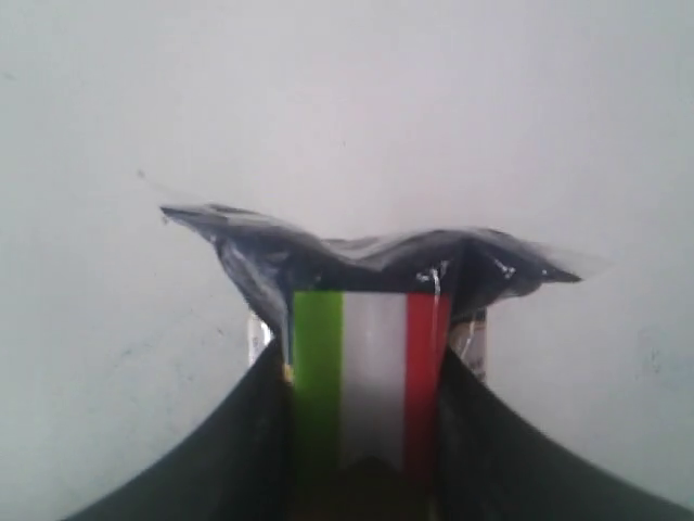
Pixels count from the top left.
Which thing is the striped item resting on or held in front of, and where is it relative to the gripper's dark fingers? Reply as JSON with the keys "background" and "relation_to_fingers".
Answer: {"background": "plain pale surface", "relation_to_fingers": "between them"}
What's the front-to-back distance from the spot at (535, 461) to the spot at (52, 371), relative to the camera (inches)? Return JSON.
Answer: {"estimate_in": 5.5}
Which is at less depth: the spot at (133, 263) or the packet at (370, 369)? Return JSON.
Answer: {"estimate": "packet at (370, 369)"}
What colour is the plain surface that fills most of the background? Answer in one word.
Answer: White
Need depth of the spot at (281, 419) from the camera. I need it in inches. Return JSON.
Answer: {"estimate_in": 3.4}
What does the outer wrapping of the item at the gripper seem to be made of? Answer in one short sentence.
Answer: It seems to be made of thin, shiny plastic.
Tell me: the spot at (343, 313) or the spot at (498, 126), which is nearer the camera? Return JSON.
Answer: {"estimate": "spot at (343, 313)"}
